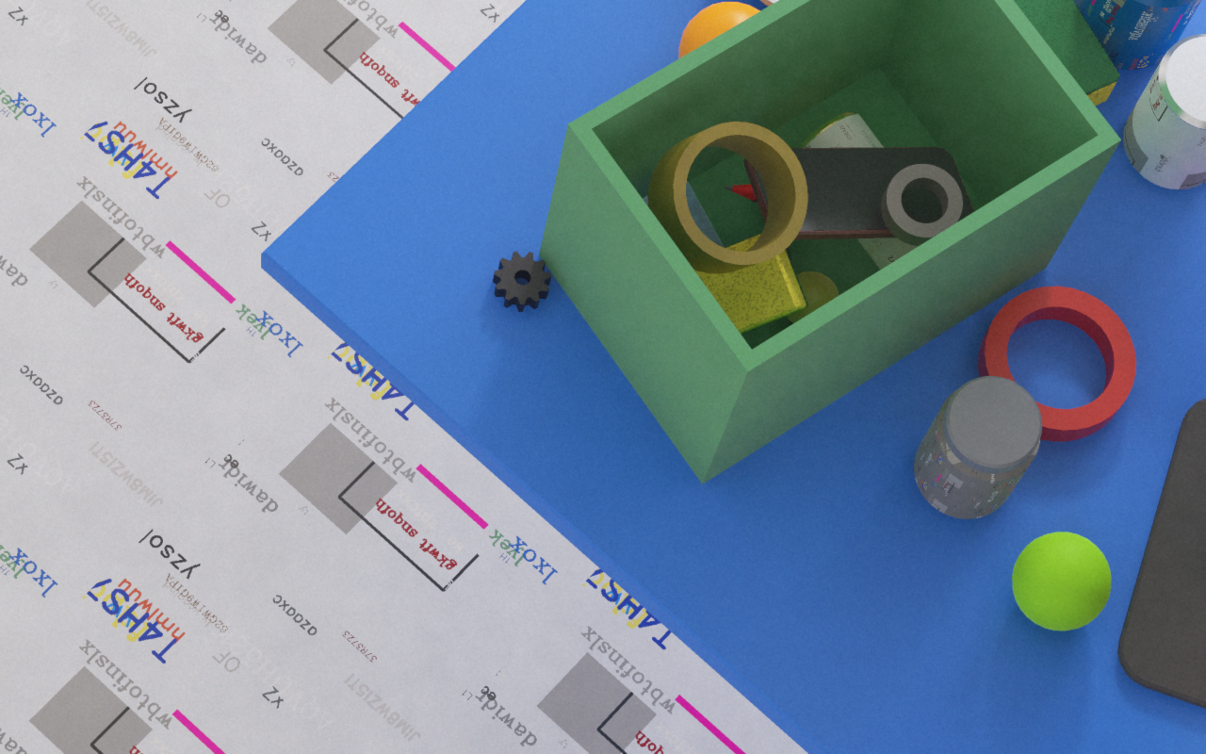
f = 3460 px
Q1. distance camera the ball @ column 1061, row 581
(Unit: cm) Number only.
A1. 230

Q2. Checking: how far is the gear @ column 527, row 272 from my camera right now (cm)? Number only.
A2. 239

Q3. Find the distance between the surface at column 1190, row 548 and the camera. (Unit: cm) Number only.
A3. 238

Q4. What is the Euclidean distance between the ball @ column 1061, row 581 and the gear @ column 527, row 272 (cm)? Number only.
A4. 42

Q5. Depth estimate for the surface at column 1000, row 298, please. (Unit: cm) Number only.
A5. 244

Q6. Where along the depth axis is the surface at column 1195, row 428, counting from the camera (cm)? Number only.
A6. 241

Q7. How far is the surface at column 476, row 299 from me, looking through this camera (cm)? Number only.
A7. 240

Q8. depth of the surface at column 1181, row 658
(Unit: cm) Number only.
A8. 235

